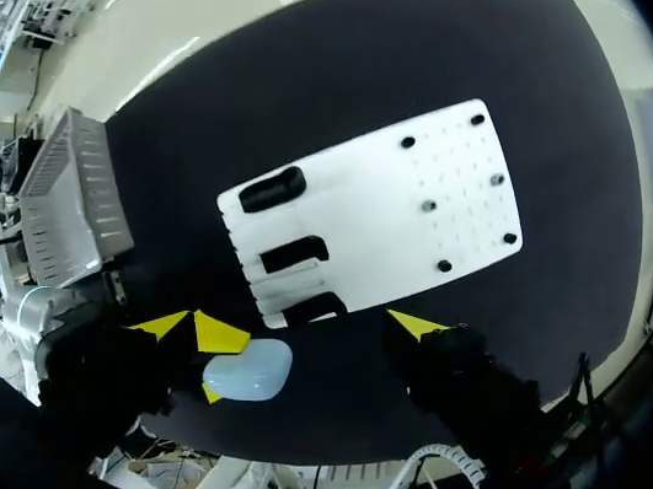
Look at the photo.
How far away does point (x=174, y=175) sit from the point where this was shot? Measure in inches.
Answer: ~10.2in
What depth would a depth sensor at the camera report for point (x=231, y=42)? Measure in inches.
Answer: ~8.5in
What depth does the camera see point (x=359, y=116) at? Measure in inches.
Answer: ~8.7in
How far is point (x=174, y=175) to point (x=273, y=134)? Measure in inches.
Answer: ~5.2in
